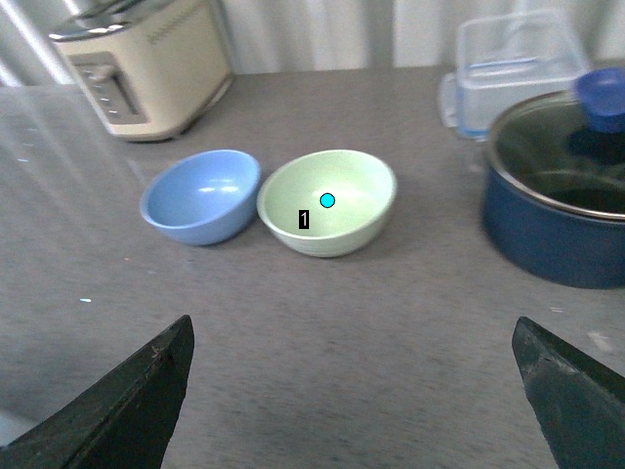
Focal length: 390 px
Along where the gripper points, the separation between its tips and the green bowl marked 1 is 31.2 cm.
